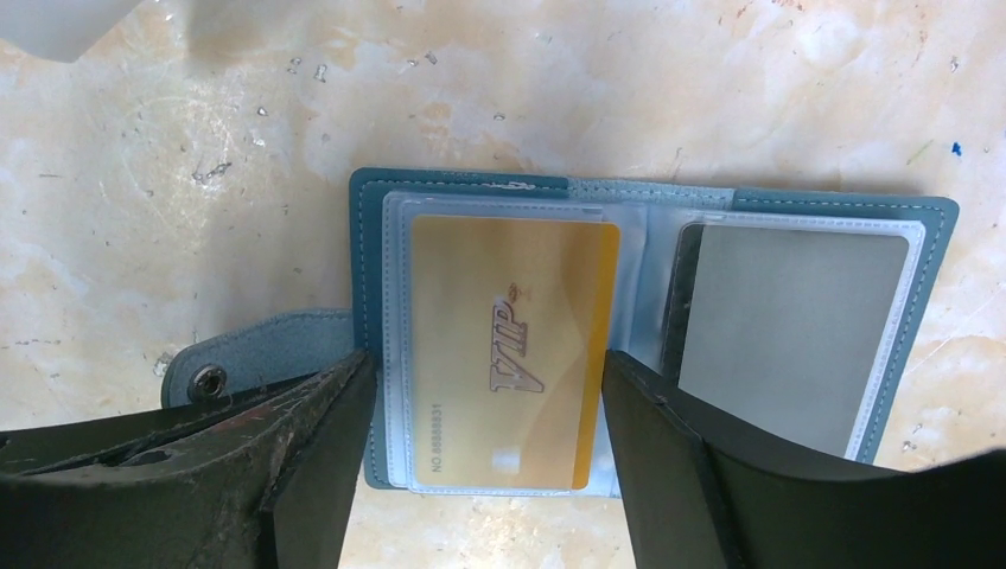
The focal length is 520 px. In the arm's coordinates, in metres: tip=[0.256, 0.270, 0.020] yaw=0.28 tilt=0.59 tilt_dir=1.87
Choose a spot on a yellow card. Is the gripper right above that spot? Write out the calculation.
Yellow card: at (511, 275)
Going straight down, the gripper lands at: (489, 358)
Gap right in the image: about 0.007 m
Gap up in the image: about 0.026 m
Image right, in the arm's axes = (cos(yaw), sin(yaw)) = (cos(0.28), sin(0.28)) = (0.961, 0.276)
Image up, in the arm's axes = (-sin(yaw), cos(yaw)) = (-0.276, 0.961)
Move = gap right * image right + gap up * image up = 0.007 * (0.961, 0.276) + 0.026 * (-0.276, 0.961) = (0.000, 0.027) m
Target = tip + move = (0.256, 0.270) + (0.000, 0.027) = (0.256, 0.297) m
Length of the move = sqrt(0.000^2 + 0.027^2) = 0.027 m
Lined up (within 0.02 m)? 0.027 >= 0.02, so no
